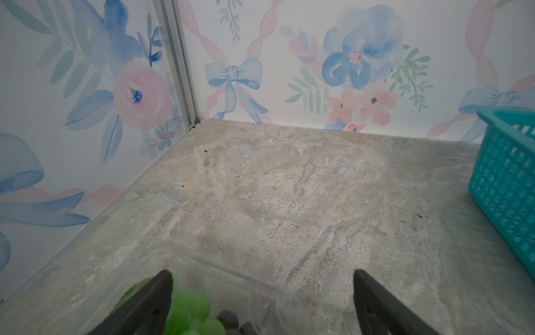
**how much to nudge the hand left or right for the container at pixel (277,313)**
Right 1.2 centimetres.

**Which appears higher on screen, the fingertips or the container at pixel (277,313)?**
The fingertips.

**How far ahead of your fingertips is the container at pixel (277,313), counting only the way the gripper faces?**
About 3.2 centimetres.

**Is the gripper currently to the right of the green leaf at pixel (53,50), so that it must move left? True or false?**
True.

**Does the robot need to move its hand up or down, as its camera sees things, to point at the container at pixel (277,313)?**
Down.

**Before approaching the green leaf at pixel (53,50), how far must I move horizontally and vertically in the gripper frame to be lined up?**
Left 26.9 centimetres, then up 10.9 centimetres.

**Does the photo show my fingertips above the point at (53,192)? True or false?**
False.

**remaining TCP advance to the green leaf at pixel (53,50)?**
About 21.7 centimetres.

